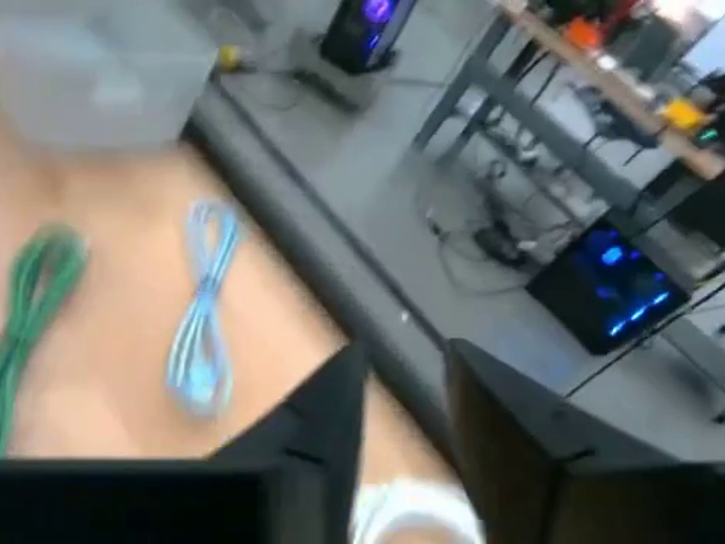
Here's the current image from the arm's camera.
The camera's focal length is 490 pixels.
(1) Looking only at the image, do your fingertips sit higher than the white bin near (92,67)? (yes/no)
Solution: No.
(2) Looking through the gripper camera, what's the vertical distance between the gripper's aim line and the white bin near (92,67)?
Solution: Approximately 69 millimetres up.
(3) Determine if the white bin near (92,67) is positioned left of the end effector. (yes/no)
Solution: Yes.
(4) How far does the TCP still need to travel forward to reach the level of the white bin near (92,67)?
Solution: I'd say 233 millimetres.
